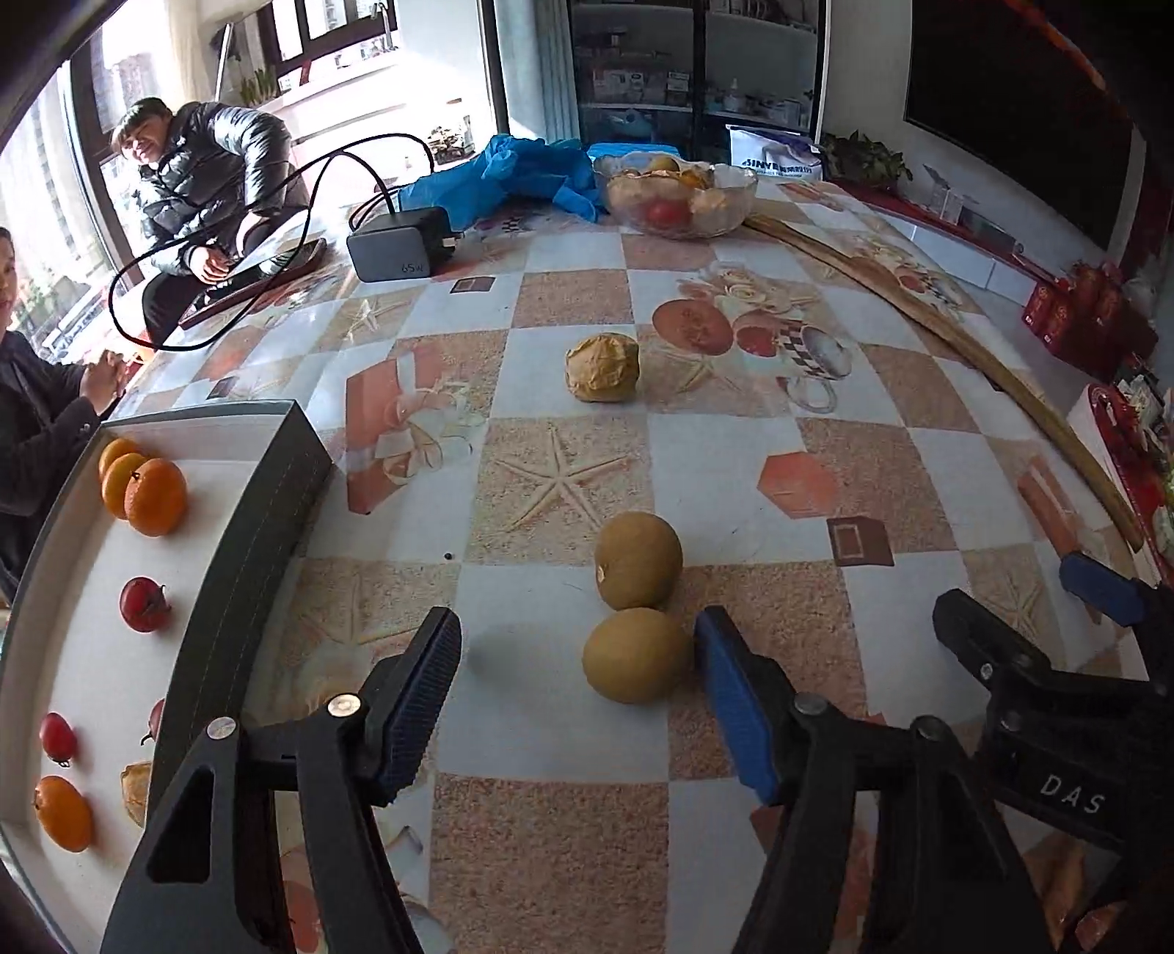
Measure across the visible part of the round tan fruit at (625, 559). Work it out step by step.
Real size ≈ 2.4 cm
Opposite edges: (595, 562), (682, 555)
Size in the image = √((682 - 595)² + (562 - 555)²) = 87 px
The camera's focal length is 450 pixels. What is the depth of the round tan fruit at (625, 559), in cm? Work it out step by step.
Depth = focal length · real size / size in the image = 450 · 2.4 / 87 = 12.4 cm
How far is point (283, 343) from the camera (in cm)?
23.6
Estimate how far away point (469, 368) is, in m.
0.20
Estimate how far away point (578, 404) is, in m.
0.18
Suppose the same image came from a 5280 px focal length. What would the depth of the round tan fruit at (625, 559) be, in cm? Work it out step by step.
Depth = focal length · real size / size in the image = 5280 · 2.4 / 87 = 145.7 cm
